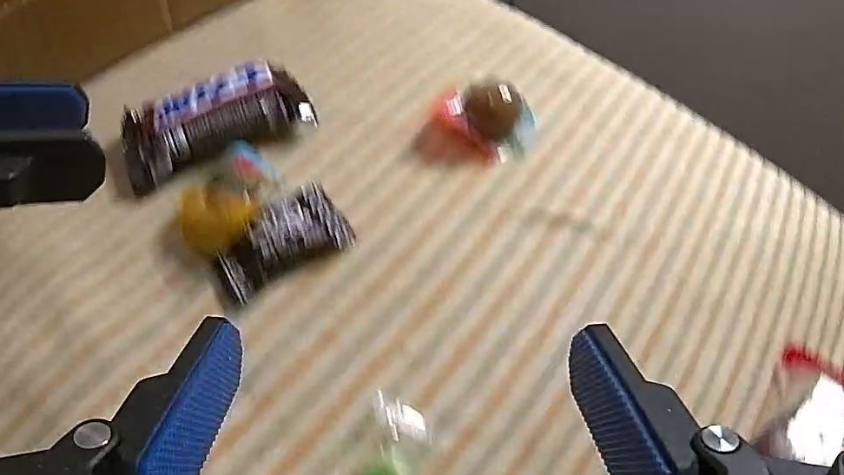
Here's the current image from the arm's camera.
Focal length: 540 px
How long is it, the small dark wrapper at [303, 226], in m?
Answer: Roughly 0.050 m.
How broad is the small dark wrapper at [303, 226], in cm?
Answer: Around 2.3 cm, I'd say.
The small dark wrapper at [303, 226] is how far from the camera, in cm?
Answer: Estimated at 18.8 cm.
